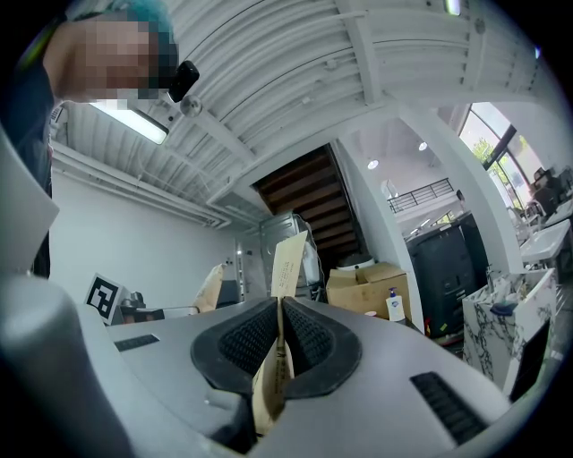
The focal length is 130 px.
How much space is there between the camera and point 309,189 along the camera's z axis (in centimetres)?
204.3

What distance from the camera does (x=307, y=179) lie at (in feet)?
6.39

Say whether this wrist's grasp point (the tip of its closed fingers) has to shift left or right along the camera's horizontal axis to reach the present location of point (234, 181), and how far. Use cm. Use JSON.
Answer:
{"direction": "left", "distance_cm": 69.6}

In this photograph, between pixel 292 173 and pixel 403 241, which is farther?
pixel 292 173

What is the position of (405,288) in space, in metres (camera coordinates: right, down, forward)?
(0.718, 0.359, 0.617)

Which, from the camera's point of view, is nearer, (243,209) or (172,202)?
(172,202)

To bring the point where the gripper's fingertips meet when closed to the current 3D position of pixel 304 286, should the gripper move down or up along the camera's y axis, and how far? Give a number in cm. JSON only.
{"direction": "down", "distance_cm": 48.9}

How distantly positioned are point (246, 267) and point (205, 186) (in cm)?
185.0

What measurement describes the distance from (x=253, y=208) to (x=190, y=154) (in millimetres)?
1516

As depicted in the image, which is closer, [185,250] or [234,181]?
[234,181]

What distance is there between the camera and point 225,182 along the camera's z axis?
196.1cm

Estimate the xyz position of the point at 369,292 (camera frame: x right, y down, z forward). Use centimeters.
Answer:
(51.8, 39.8, 71.6)

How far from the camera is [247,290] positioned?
2662 mm

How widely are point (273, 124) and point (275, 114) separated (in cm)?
13.3

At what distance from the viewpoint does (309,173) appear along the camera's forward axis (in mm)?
1912

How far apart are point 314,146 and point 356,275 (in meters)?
1.53

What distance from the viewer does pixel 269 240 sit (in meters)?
1.51

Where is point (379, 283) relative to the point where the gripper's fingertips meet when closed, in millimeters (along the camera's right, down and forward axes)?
(576, 278, 590)

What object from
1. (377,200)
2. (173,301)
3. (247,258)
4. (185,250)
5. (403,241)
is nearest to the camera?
(403,241)

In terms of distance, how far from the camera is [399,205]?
531.5 centimetres

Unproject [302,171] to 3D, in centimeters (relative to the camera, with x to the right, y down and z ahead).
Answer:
(23.6, -83.6, 185.6)

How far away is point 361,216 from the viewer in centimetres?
203.5

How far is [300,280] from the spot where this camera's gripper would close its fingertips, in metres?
1.22

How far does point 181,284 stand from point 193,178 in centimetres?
165.6

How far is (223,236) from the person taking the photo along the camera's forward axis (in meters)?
2.76

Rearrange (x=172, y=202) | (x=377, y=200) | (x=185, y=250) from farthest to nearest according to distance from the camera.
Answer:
(x=185, y=250) > (x=172, y=202) > (x=377, y=200)

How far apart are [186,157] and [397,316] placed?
8.429ft
